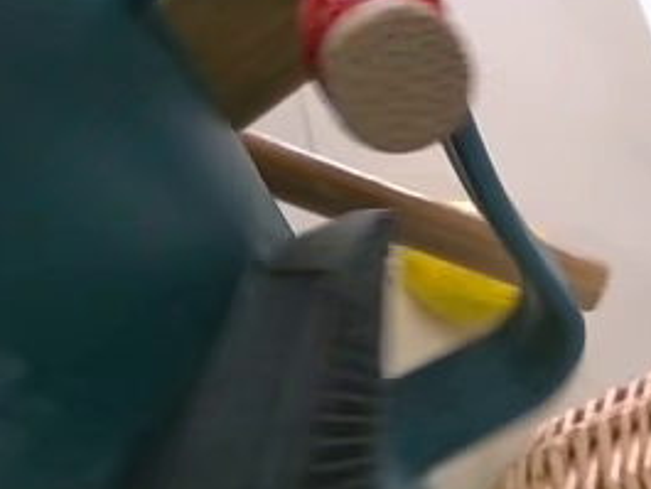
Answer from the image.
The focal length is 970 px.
**depth of pixel [384, 38]
[mm] Number only.**
89

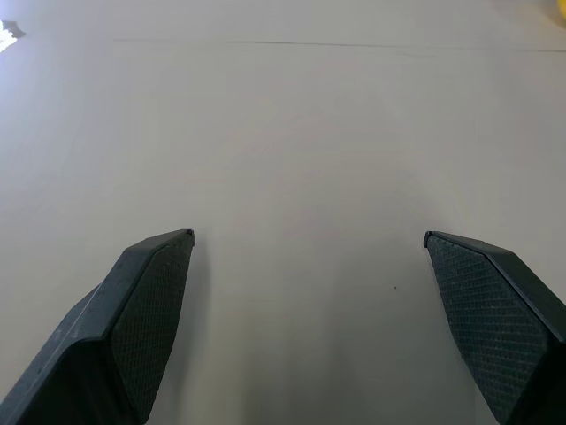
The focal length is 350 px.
**depth of pixel [542, 305]
[mm] Number only.**
60

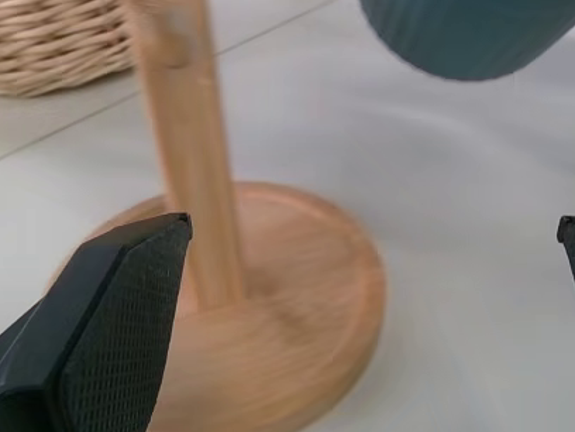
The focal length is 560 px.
**depth of pixel [19, 69]
[mm] Number only.**
353

